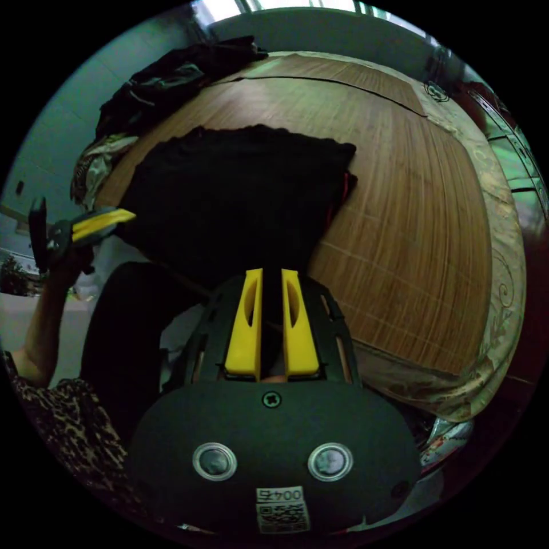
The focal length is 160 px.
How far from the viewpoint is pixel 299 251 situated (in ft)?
0.607

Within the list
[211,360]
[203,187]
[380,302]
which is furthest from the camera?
[203,187]

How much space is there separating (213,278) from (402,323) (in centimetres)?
25.5

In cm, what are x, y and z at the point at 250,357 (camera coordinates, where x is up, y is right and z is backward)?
(-3.3, -1.1, -6.3)

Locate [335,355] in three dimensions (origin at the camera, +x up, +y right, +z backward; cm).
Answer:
(-3.4, 2.7, -6.3)

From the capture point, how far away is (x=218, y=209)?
0.194 m

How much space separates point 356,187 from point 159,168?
0.398 meters

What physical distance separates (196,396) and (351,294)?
0.180 meters

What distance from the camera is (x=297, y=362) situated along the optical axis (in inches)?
2.44

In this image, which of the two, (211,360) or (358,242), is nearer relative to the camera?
(211,360)

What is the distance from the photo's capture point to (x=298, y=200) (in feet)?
0.621

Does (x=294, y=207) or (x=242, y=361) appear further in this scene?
(x=294, y=207)

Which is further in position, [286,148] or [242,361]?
[286,148]

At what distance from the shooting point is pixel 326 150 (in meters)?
0.195

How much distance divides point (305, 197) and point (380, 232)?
0.365 ft

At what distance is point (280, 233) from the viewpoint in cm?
18.8

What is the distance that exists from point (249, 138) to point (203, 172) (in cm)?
10.1

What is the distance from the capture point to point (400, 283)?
6.67 inches

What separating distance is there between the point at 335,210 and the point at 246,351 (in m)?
0.199

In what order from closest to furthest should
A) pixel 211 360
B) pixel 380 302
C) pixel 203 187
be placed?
pixel 211 360, pixel 380 302, pixel 203 187

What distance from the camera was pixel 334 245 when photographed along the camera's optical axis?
187 millimetres

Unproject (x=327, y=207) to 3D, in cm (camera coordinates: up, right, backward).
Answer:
(9.2, 6.6, -18.5)

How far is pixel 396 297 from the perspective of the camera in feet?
0.552
